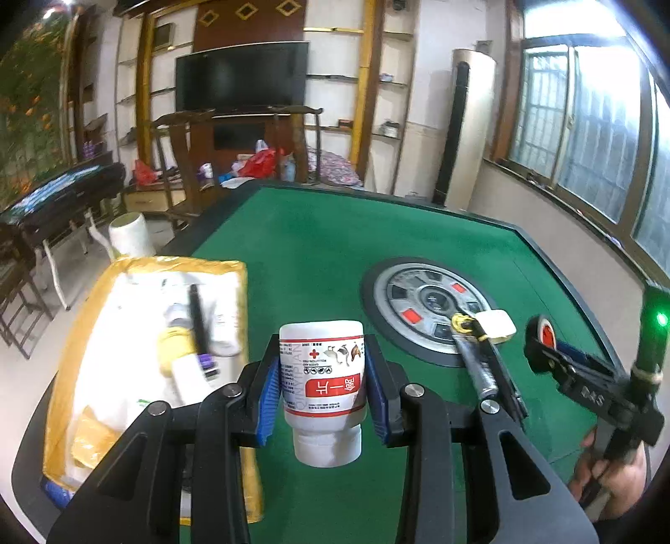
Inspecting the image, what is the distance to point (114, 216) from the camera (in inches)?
76.30

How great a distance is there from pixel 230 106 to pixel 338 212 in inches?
76.80

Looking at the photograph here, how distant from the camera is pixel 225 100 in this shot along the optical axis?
1725 millimetres

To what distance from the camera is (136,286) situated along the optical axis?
284 millimetres

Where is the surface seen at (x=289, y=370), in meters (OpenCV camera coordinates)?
(-0.012, 0.035, 0.091)

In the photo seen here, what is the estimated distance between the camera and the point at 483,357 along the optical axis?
24.4 cm

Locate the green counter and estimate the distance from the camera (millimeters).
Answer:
(318, 234), 474 millimeters

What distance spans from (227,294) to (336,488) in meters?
0.224

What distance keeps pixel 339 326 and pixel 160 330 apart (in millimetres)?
251

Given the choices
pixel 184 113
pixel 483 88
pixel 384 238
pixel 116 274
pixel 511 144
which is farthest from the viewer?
pixel 511 144

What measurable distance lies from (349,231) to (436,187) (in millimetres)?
1680

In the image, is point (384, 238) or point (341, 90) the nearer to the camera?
point (384, 238)

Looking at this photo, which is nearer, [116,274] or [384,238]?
[116,274]

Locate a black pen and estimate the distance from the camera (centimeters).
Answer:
[197,322], 23.8 centimeters

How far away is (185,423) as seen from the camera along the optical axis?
0.064 meters

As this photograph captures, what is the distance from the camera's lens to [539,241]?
1122 mm

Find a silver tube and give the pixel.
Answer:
[478,368]

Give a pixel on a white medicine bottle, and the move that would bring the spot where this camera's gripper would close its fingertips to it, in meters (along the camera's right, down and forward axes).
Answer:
[321,379], offset (0.000, 0.002, -0.044)

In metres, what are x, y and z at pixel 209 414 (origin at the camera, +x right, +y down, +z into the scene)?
(-0.034, 0.042, 0.065)

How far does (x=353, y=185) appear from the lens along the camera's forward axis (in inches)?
77.82

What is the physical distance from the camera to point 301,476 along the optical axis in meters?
0.159
